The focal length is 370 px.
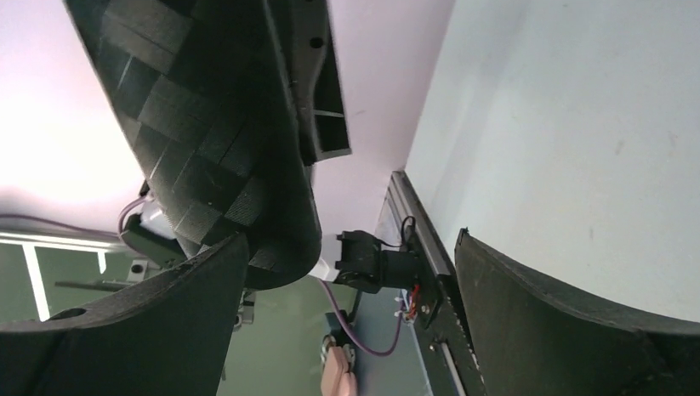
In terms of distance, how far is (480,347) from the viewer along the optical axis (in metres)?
0.12

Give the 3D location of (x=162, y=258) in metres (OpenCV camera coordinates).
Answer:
(-0.246, 0.080, 0.481)

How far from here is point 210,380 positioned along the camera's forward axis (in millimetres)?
110

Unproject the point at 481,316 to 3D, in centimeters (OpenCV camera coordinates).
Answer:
(4.2, 3.8, 11.7)

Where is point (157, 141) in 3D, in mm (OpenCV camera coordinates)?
(-71, -21, 135)

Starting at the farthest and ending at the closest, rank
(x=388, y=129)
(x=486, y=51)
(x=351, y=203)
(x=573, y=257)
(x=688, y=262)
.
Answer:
(x=351, y=203), (x=388, y=129), (x=486, y=51), (x=573, y=257), (x=688, y=262)

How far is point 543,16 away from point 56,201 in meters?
1.02

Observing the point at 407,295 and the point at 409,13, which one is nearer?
the point at 407,295

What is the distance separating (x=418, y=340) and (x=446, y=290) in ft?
0.42

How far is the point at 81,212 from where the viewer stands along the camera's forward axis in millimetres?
869

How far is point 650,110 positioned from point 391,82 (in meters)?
0.56

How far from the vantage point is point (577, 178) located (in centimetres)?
31.3

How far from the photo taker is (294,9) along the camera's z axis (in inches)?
8.03

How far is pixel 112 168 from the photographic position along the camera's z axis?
2.679 ft

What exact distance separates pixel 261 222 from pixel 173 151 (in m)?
0.04

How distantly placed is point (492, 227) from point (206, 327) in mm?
388

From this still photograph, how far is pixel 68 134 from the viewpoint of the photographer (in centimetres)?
77.0

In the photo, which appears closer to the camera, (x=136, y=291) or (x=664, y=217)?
(x=136, y=291)

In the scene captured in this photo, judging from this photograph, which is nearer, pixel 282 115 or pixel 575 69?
pixel 282 115

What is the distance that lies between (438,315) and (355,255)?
0.15 m

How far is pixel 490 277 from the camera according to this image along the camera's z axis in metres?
0.11

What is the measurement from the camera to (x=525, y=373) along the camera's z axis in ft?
0.29

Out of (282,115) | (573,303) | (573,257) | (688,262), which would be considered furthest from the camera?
(573,257)
